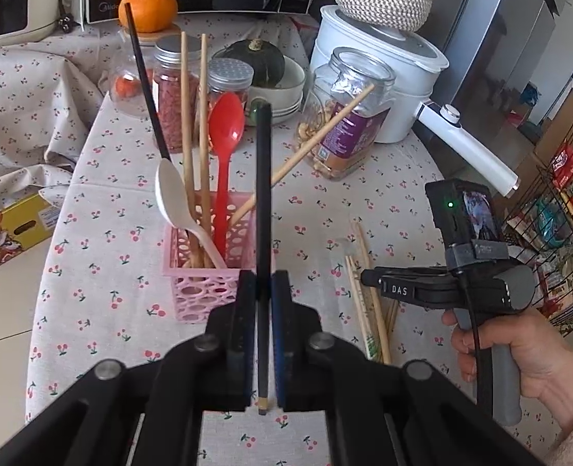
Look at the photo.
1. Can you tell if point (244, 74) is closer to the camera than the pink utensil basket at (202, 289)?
No
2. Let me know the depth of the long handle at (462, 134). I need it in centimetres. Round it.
43 centimetres
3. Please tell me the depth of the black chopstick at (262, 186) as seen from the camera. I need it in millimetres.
125 millimetres
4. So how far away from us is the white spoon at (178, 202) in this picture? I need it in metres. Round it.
0.21 metres
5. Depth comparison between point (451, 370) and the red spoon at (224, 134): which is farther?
Point (451, 370)
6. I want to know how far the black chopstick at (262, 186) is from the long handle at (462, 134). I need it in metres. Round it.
0.44 metres
